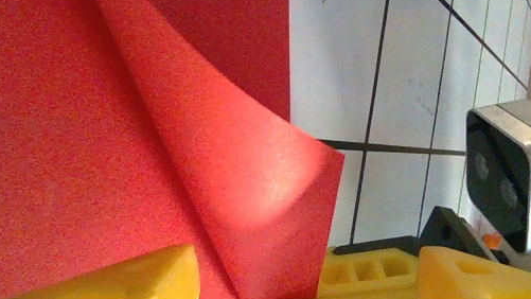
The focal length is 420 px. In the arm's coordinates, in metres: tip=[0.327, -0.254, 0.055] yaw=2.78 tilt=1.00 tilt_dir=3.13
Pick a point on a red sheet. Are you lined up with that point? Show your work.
Red sheet: pixel (114, 148)
Going straight down, the gripper lands at: (174, 218)
Error right in the image ≈ -0.016 m
Error up in the image ≈ 0.024 m
Image right, in the arm's axes = (cos(yaw), sin(yaw)) = (cos(2.78), sin(2.78)) = (-0.935, 0.354)
Image up, in the arm's axes = (-sin(yaw), cos(yaw)) = (-0.354, -0.935)
Move = error right * image right + error up * image up = -0.016 * (-0.935, 0.354) + 0.024 * (-0.354, -0.935) = (0.006, -0.028) m
Goal = tip + move = (0.327, -0.254) + (0.006, -0.028) = (0.333, -0.282) m
Distance to move = sqrt(0.006^2 + (-0.028)^2) = 0.029 m
Lined up (within 0.02 m)? 0.029 >= 0.02, so no
